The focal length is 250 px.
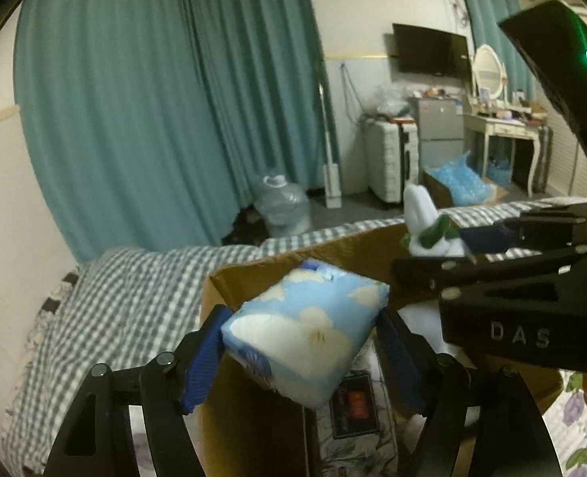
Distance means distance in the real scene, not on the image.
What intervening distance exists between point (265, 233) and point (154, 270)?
1254 millimetres

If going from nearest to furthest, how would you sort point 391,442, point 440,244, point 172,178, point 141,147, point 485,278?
1. point 485,278
2. point 391,442
3. point 440,244
4. point 141,147
5. point 172,178

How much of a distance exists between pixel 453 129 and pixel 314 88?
1076 millimetres

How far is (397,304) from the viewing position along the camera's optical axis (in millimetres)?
211

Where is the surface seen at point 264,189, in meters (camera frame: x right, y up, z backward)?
(-0.164, 0.282, -1.393)

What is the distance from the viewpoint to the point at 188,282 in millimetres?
346

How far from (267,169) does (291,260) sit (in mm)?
1890

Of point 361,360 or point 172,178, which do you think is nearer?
point 361,360

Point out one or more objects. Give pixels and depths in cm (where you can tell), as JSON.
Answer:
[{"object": "dressing table", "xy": [504, 132]}, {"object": "open cardboard box", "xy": [264, 272], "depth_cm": 18.5}, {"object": "light blue tissue pack", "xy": [304, 333], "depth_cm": 8.6}]

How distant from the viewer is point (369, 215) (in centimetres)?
170.7

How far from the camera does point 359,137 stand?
70.28 inches

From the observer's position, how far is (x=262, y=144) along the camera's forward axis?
1.880 m

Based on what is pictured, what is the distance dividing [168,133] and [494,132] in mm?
2152

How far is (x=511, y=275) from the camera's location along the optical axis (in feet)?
0.202

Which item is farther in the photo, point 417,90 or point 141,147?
point 417,90

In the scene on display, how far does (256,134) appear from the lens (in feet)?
6.019

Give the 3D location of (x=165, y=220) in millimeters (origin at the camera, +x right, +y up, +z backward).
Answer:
(-578, 86, -1011)

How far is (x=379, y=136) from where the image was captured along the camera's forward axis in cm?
145.6
